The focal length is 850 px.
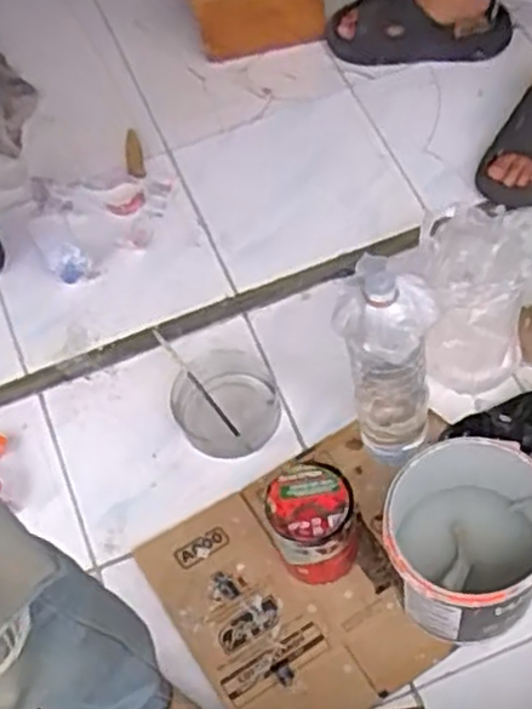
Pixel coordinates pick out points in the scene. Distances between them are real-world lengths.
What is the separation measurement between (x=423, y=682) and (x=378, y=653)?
63 millimetres

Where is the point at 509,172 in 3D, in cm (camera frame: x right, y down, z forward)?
(35.4, -25.5, 126.9)

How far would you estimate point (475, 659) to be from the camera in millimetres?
928

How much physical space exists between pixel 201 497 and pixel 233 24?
79.9 cm

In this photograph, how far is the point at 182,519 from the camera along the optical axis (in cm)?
108.1

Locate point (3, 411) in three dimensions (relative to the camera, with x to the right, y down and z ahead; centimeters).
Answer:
(-35.2, 8.7, 122.6)

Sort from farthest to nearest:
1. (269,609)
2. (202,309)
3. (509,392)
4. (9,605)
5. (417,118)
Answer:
1. (417,118)
2. (202,309)
3. (509,392)
4. (269,609)
5. (9,605)

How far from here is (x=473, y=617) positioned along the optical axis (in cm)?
87.2

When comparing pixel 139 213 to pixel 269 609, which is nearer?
pixel 269 609

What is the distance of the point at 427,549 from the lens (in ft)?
3.105

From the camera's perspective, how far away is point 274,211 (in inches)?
51.53

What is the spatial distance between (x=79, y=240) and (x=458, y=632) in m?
0.786

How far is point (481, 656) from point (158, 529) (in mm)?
435

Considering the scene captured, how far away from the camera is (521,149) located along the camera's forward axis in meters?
1.279

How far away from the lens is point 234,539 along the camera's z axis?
104.8cm

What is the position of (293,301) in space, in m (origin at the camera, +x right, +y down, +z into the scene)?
(0.044, -0.069, 1.263)

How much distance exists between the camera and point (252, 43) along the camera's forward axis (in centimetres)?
152.3

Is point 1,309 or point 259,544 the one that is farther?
point 1,309

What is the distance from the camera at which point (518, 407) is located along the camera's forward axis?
42.07 inches

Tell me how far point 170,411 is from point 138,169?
0.426m

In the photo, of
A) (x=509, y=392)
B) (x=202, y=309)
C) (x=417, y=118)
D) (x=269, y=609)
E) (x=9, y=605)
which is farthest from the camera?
(x=417, y=118)

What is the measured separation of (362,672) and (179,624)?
22.4 cm
